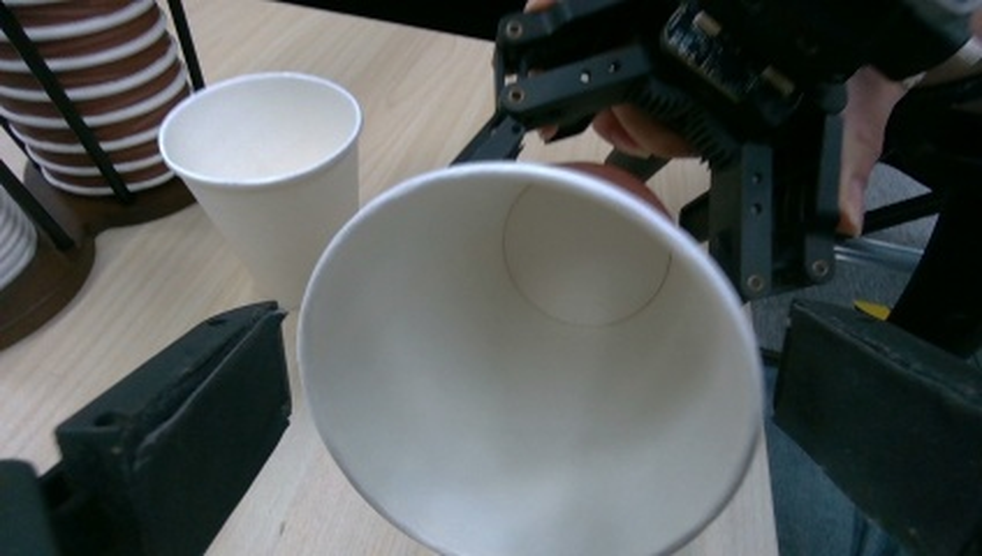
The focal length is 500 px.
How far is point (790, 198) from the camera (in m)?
0.16
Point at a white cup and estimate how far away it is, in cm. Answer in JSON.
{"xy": [260, 133], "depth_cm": 22.8}
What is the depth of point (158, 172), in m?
0.27
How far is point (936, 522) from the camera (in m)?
0.06
